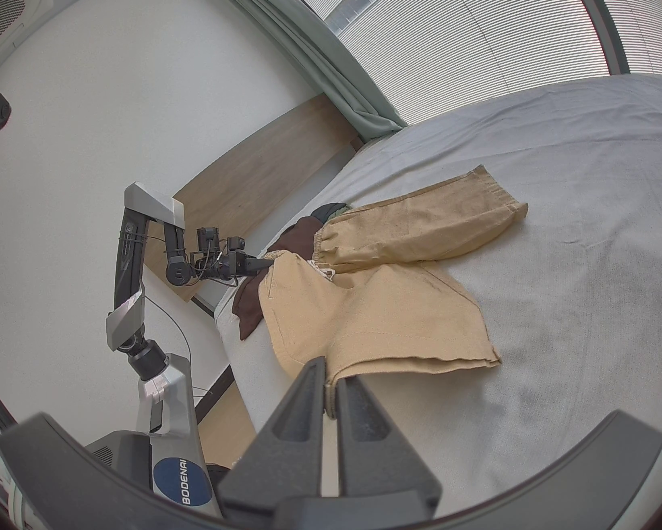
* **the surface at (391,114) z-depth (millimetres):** 1069
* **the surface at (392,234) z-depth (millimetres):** 444
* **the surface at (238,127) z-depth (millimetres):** 943
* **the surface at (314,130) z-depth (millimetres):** 1155
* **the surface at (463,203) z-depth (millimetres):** 360
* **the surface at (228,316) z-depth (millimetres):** 730
